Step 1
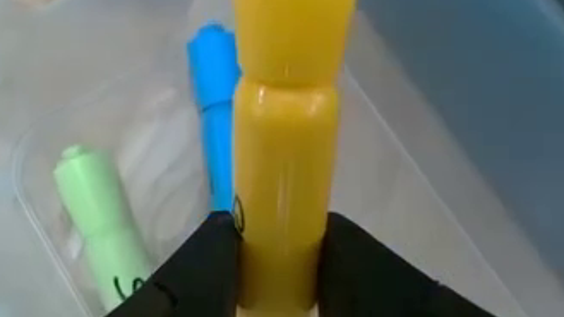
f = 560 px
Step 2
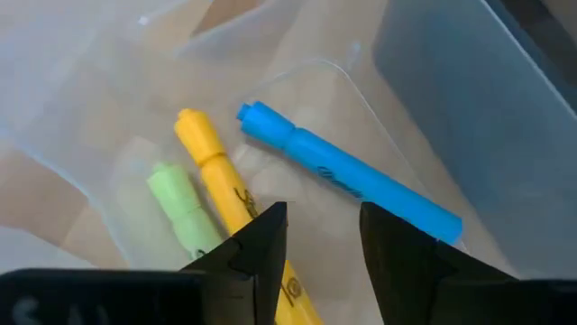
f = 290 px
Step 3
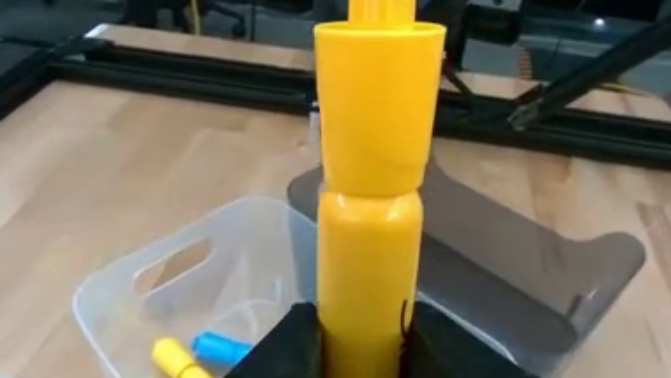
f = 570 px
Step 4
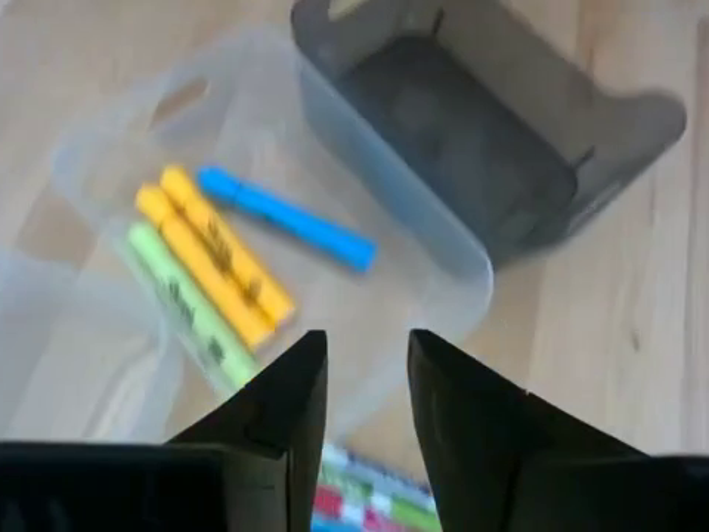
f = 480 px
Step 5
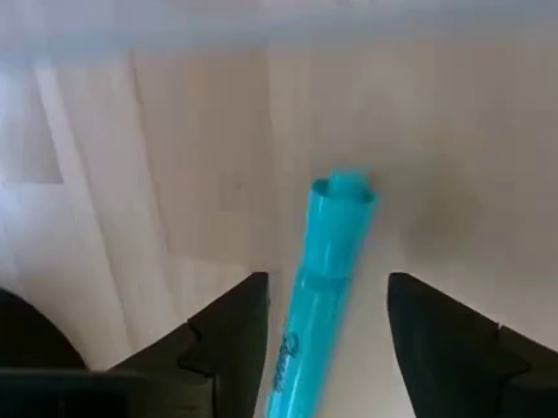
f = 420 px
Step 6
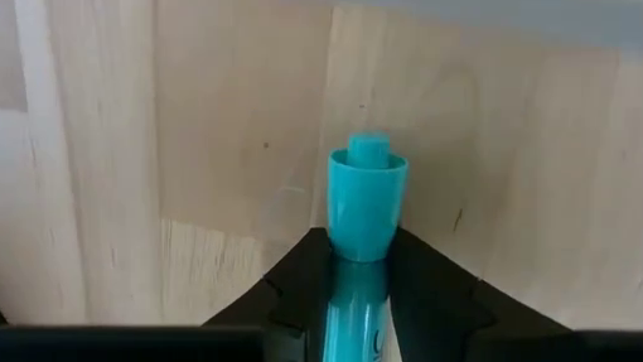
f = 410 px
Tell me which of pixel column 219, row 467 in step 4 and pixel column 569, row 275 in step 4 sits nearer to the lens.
Pixel column 219, row 467 in step 4.

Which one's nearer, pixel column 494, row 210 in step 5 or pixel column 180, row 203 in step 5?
Pixel column 494, row 210 in step 5.

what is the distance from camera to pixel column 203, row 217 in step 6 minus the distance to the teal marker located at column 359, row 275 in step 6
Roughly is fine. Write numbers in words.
Twenty-eight millimetres.

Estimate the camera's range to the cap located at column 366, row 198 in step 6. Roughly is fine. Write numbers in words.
Eighty-two millimetres.

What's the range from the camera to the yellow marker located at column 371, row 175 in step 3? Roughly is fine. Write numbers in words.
Eighty-four millimetres.

